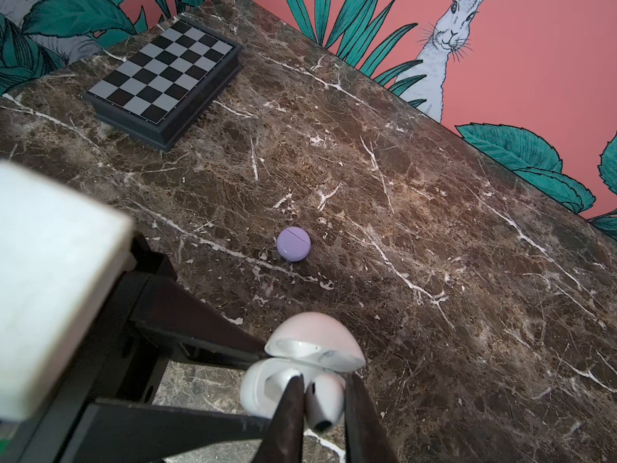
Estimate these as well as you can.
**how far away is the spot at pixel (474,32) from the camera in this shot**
48.3cm

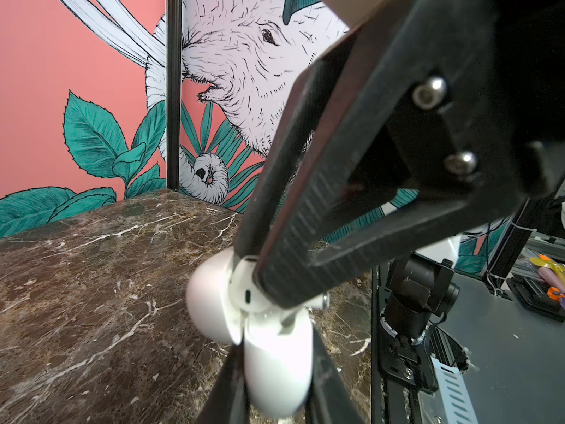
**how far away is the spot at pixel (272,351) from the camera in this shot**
6.3cm

